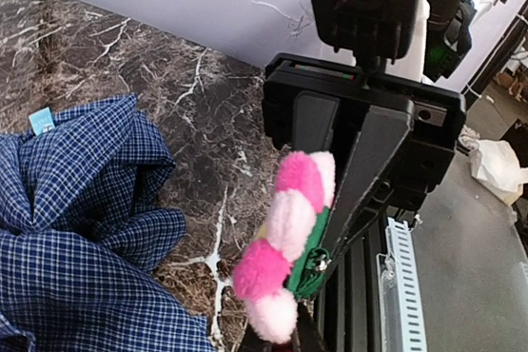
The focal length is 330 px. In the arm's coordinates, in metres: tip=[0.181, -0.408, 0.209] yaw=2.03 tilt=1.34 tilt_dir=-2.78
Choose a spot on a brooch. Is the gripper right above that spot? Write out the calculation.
Brooch: pixel (285, 243)
Going straight down, the gripper lands at: (274, 318)
Offset right in the image ≈ -0.009 m, after correcting for the viewing angle (in raw pixels, the point is right of the landing spot)
Offset up in the image ≈ 0.008 m
Image right, in the arm's axes = (cos(yaw), sin(yaw)) = (cos(2.03), sin(2.03)) = (-0.443, 0.896)
Image up, in the arm's axes = (-sin(yaw), cos(yaw)) = (-0.896, -0.443)
Move = offset right × image right + offset up × image up = -0.009 × (-0.443, 0.896) + 0.008 × (-0.896, -0.443) = (-0.003, -0.012) m
Goal = tip + move = (0.181, -0.408) + (-0.003, -0.012) = (0.178, -0.420) m
Distance to move = √((-0.003)² + (-0.012)²) = 0.012 m
Lined up (within 0.02 m)? 0.012 < 0.02, so yes
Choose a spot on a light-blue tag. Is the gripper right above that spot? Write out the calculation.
Light-blue tag: pixel (41, 120)
Going straight down, the gripper lands at: (274, 318)
Offset right in the image ≈ -0.167 m
Offset up in the image ≈ 0.150 m
Image right, in the arm's axes = (cos(yaw), sin(yaw)) = (cos(2.03), sin(2.03)) = (-0.443, 0.896)
Image up, in the arm's axes = (-sin(yaw), cos(yaw)) = (-0.896, -0.443)
Move = offset right × image right + offset up × image up = -0.167 × (-0.443, 0.896) + 0.150 × (-0.896, -0.443) = (-0.060, -0.216) m
Goal = tip + move = (0.181, -0.408) + (-0.060, -0.216) = (0.121, -0.624) m
Distance to move = √((-0.060)² + (-0.216)²) = 0.224 m
Lined up (within 0.02 m)? 0.224 ≥ 0.02, so no
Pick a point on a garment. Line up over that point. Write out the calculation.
Garment: pixel (53, 233)
Going straight down, the gripper lands at: (274, 318)
Offset right in the image ≈ -0.108 m
Offset up in the image ≈ 0.058 m
Image right, in the arm's axes = (cos(yaw), sin(yaw)) = (cos(2.03), sin(2.03)) = (-0.443, 0.896)
Image up, in the arm's axes = (-sin(yaw), cos(yaw)) = (-0.896, -0.443)
Move = offset right × image right + offset up × image up = -0.108 × (-0.443, 0.896) + 0.058 × (-0.896, -0.443) = (-0.004, -0.122) m
Goal = tip + move = (0.181, -0.408) + (-0.004, -0.122) = (0.177, -0.530) m
Distance to move = √((-0.004)² + (-0.122)²) = 0.122 m
Already lined up (within 0.02 m)? 0.122 ≥ 0.02, so no
